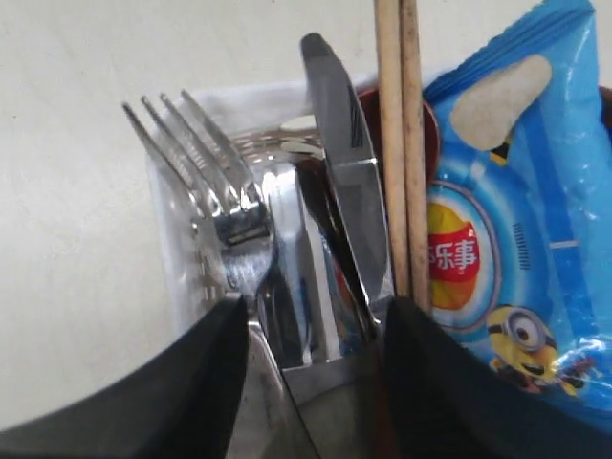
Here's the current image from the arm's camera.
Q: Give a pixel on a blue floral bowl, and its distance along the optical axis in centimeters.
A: no blue floral bowl visible
Q: Could you estimate how far point column 74, row 233 is from the camera (centimeters)?
A: 21.1
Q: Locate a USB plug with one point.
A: not found
Q: camera to point column 426, row 360 distance pls
Give it in centimeters.
A: 8.6
